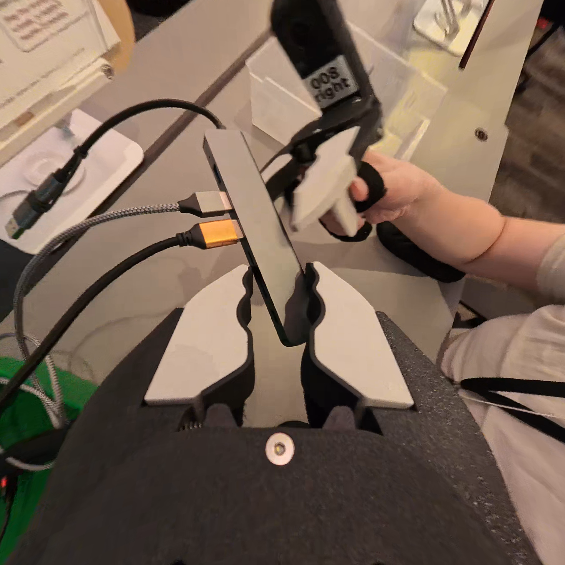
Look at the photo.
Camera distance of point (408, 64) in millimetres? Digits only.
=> 410
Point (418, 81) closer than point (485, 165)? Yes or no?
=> Yes
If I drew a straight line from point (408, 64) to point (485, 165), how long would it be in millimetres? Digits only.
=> 288
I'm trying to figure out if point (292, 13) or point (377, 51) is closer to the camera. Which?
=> point (292, 13)
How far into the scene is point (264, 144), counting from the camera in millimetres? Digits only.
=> 440
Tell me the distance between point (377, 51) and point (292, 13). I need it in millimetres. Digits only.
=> 376
